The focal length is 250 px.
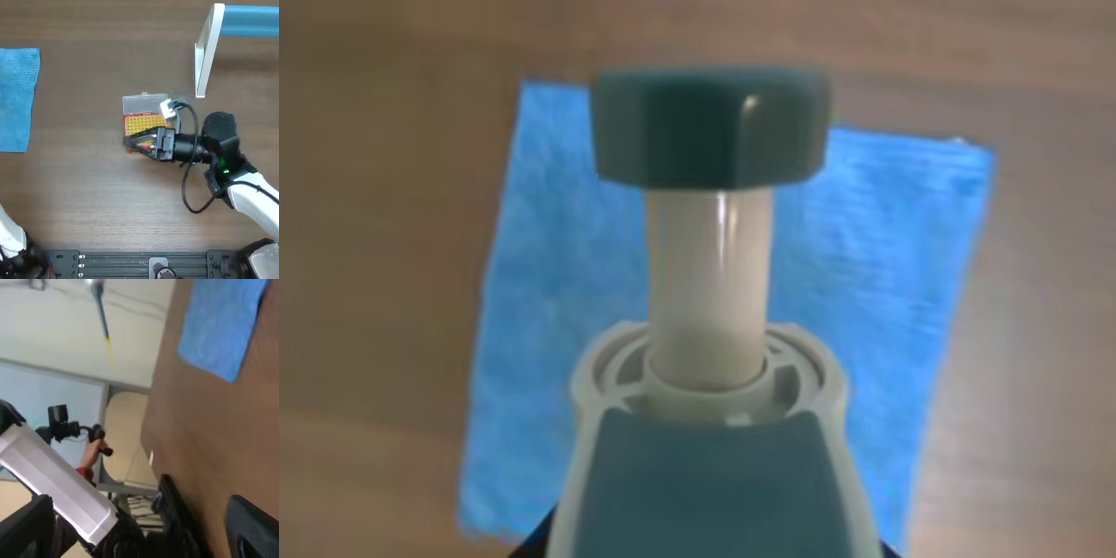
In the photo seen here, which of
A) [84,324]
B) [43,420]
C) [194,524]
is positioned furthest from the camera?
[84,324]

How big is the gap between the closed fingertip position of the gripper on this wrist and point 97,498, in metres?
0.29

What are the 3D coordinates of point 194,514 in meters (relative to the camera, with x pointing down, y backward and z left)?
(0.176, -0.463, -0.100)

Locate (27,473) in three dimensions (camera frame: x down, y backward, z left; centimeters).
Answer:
(7.6, -35.2, 15.6)

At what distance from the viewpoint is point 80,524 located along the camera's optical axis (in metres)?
0.36

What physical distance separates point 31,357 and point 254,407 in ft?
5.28

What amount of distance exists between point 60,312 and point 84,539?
1.61 meters

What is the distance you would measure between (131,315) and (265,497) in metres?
1.66

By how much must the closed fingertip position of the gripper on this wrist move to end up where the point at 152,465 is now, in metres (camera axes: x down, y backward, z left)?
(0.110, -0.666, -0.038)

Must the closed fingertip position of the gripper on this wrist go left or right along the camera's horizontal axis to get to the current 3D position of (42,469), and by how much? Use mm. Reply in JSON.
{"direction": "left", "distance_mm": 138}

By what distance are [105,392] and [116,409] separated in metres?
0.15

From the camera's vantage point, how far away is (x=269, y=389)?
0.32 metres

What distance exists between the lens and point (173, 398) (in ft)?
2.18

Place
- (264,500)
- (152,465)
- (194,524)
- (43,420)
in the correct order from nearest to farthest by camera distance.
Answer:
(264,500)
(194,524)
(152,465)
(43,420)

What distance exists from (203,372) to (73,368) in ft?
4.42

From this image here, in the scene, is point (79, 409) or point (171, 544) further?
point (79, 409)

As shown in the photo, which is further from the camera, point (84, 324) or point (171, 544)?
point (84, 324)

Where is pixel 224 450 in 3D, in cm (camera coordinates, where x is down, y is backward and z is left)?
(4.9, -39.5, -13.3)

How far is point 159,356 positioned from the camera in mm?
869

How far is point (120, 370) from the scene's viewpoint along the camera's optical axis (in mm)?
1767

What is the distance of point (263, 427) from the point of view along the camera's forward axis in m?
0.32

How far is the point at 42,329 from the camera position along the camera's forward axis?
1.64 metres

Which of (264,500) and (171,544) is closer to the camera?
(264,500)

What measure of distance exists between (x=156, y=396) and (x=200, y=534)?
19.04 inches

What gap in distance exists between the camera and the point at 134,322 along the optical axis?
1.75 m

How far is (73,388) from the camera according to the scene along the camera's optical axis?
161.3 cm

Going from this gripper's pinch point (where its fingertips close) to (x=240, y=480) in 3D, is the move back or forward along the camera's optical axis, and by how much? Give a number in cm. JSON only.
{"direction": "forward", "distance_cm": 24.9}
